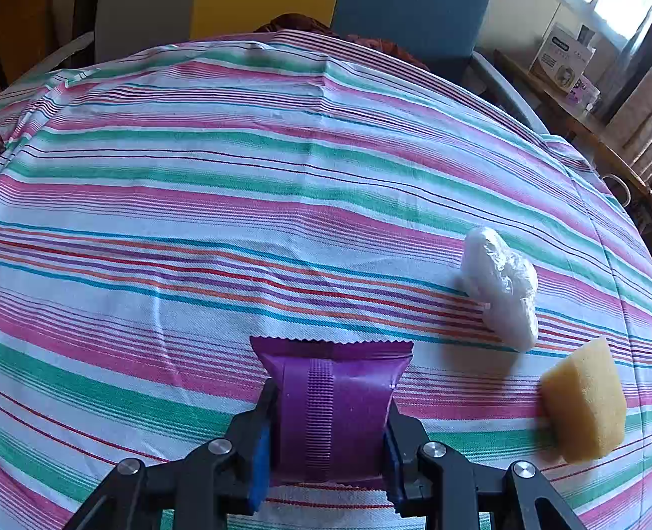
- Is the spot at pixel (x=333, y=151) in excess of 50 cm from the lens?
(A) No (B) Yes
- (A) No
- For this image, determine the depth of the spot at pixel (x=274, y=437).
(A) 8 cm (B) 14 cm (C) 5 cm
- (A) 8 cm
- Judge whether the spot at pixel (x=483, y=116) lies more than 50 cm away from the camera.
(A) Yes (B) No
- (B) No
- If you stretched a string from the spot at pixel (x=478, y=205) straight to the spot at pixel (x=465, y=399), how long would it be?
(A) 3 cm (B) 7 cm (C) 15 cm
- (C) 15 cm
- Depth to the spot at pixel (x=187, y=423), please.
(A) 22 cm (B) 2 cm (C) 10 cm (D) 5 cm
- (C) 10 cm
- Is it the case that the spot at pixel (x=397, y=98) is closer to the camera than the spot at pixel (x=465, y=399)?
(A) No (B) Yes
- (A) No
